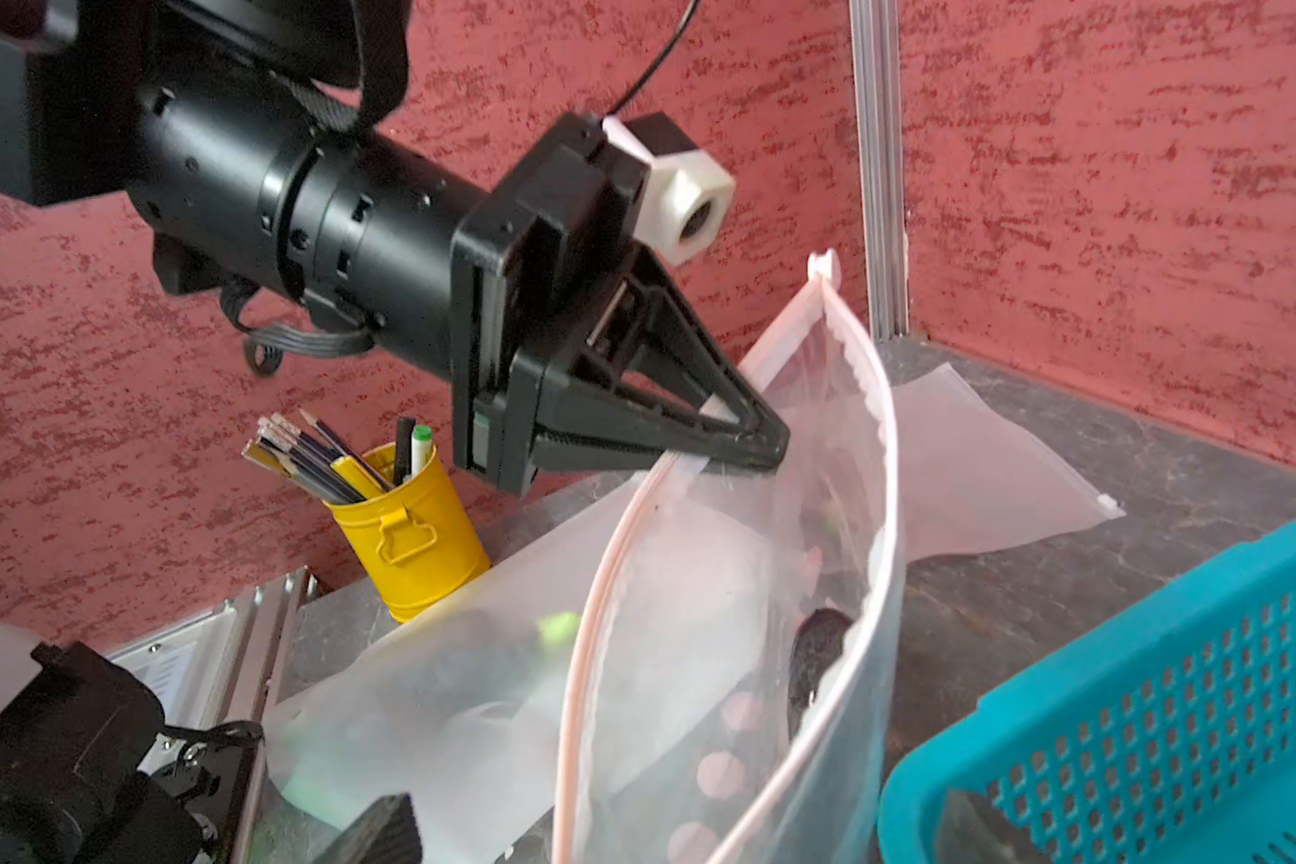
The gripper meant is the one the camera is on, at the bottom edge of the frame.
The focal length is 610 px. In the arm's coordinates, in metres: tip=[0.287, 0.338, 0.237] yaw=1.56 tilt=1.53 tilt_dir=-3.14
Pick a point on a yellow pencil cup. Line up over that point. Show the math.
Yellow pencil cup: at (401, 537)
Where the gripper would land: below the image
Gap right in the image: about -0.248 m
Gap up in the image: about 0.332 m
Image right, in the arm's axes = (cos(yaw), sin(yaw)) = (cos(1.56), sin(1.56)) = (0.011, 1.000)
Image up, in the arm's axes = (-sin(yaw), cos(yaw)) = (-1.000, 0.011)
Move = gap right * image right + gap up * image up = -0.248 * (0.011, 1.000) + 0.332 * (-1.000, 0.011) = (-0.335, -0.244) m
Goal = tip + move = (0.287, 0.338) + (-0.335, -0.244) = (-0.048, 0.094) m
Distance to move = sqrt((-0.335)^2 + (-0.244)^2) = 0.414 m
Lined up to begin with (within 0.02 m)? 0.414 >= 0.02, so no
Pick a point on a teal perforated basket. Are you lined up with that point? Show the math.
Teal perforated basket: at (1230, 761)
Where the gripper would land: below the image
Gap right in the image: about 0.199 m
Gap up in the image: about 0.118 m
Image right, in the arm's axes = (cos(yaw), sin(yaw)) = (cos(1.56), sin(1.56)) = (0.011, 1.000)
Image up, in the arm's axes = (-sin(yaw), cos(yaw)) = (-1.000, 0.011)
Move = gap right * image right + gap up * image up = 0.199 * (0.011, 1.000) + 0.118 * (-1.000, 0.011) = (-0.116, 0.200) m
Goal = tip + move = (0.287, 0.338) + (-0.116, 0.200) = (0.171, 0.538) m
Distance to move = sqrt((-0.116)^2 + 0.200^2) = 0.231 m
Lined up (within 0.02 m)? 0.231 >= 0.02, so no
